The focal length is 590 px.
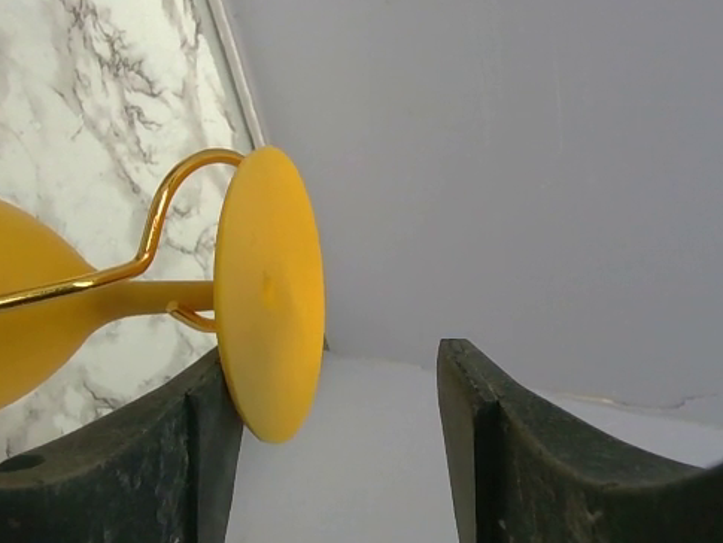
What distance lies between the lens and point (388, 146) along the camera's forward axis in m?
0.542

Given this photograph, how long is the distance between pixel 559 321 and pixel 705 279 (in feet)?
0.428

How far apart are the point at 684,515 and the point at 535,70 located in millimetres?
444

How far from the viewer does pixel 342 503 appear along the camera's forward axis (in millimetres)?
535

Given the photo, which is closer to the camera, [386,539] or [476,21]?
[476,21]

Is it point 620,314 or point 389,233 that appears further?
point 389,233

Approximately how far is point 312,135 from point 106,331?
263mm

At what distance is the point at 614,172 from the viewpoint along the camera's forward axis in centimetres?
44.7

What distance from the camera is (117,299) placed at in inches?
5.83

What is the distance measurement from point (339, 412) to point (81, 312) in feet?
1.696

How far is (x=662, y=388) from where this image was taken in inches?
20.49

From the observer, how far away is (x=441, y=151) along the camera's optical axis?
1.694ft

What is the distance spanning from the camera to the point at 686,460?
489 mm

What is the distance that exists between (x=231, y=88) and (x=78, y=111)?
0.162 m

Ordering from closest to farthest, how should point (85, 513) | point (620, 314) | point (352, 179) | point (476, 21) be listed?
1. point (85, 513)
2. point (476, 21)
3. point (620, 314)
4. point (352, 179)

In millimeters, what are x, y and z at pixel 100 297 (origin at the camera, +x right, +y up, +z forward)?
(-66, -7, 148)

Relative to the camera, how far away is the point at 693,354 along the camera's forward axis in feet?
1.600

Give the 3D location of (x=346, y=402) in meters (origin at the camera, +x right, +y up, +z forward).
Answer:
(-0.017, -0.146, 0.655)

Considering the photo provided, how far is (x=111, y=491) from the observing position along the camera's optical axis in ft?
0.223

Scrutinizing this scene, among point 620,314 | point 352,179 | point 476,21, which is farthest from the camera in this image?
point 352,179

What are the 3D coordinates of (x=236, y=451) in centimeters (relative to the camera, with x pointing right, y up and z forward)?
(-2.8, -4.1, 13.3)

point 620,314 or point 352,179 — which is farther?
point 352,179

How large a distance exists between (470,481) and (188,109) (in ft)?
1.590
